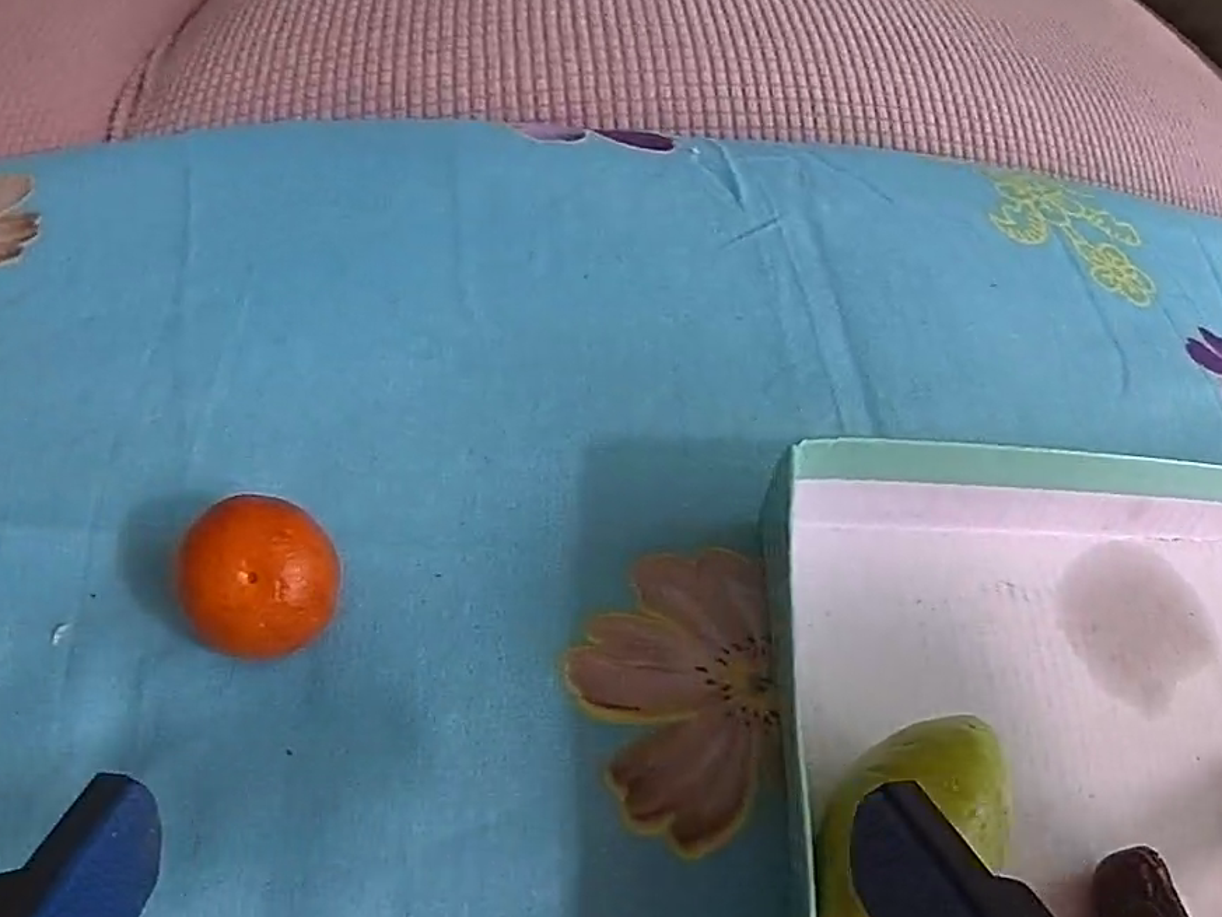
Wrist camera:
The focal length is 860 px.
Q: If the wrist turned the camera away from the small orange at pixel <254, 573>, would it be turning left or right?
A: right
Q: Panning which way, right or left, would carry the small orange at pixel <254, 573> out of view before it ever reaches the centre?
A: right
